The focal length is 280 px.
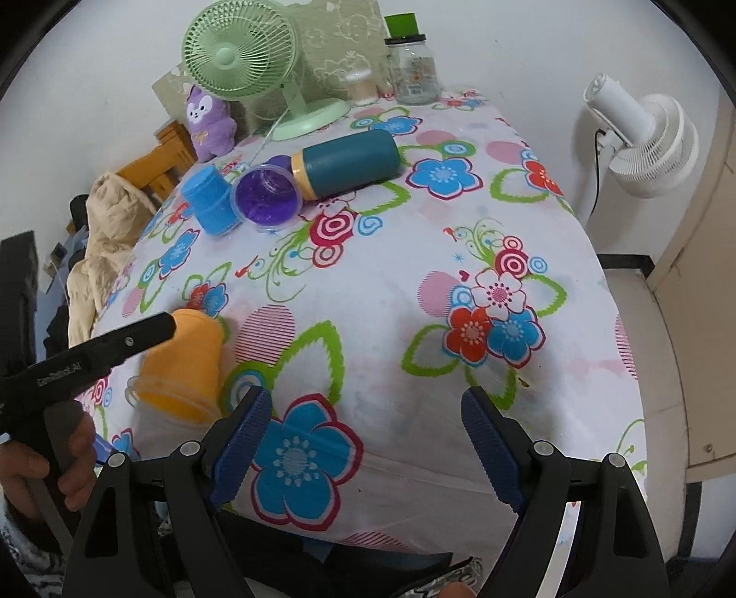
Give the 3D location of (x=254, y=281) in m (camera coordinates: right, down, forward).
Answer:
(-0.106, -0.032, 0.255)

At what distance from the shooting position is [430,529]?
0.12 metres

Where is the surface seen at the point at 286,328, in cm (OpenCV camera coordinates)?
(-6.1, 1.1, 21.6)

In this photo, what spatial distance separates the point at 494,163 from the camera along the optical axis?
0.859ft

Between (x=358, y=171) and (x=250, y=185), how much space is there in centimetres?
12.0

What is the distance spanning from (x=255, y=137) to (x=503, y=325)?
0.64m

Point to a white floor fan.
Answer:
(644, 134)

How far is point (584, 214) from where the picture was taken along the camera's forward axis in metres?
0.65

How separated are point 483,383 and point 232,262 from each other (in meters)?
0.27

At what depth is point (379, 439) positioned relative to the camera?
15.7cm

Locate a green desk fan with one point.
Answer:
(244, 51)

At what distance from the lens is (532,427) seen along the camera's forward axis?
0.14m

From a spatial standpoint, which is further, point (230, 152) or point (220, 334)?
point (230, 152)

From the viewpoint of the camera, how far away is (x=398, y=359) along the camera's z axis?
18.1 cm

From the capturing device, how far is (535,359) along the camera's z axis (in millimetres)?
155

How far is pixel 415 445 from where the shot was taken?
15.0 centimetres

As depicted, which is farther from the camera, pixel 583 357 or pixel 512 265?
pixel 512 265

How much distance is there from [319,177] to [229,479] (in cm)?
26.7

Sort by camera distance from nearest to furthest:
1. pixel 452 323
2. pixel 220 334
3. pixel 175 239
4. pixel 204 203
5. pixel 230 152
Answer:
1. pixel 452 323
2. pixel 220 334
3. pixel 204 203
4. pixel 175 239
5. pixel 230 152
